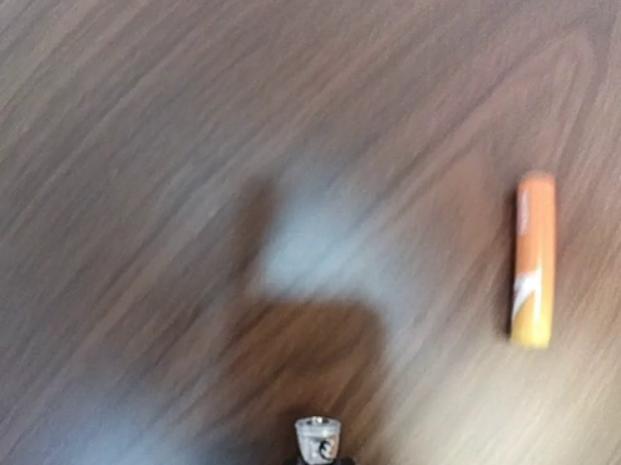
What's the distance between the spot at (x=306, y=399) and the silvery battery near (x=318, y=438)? 0.5 in.
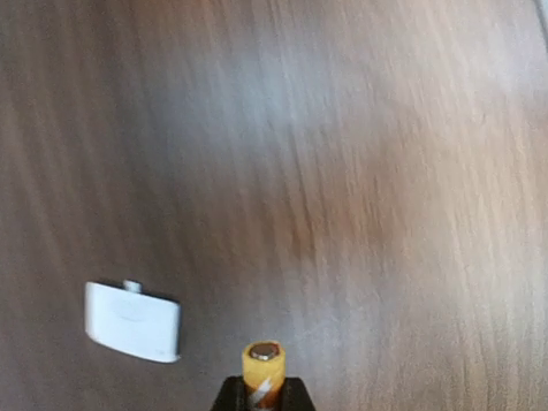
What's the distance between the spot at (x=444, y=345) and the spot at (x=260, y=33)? 6.2 in.
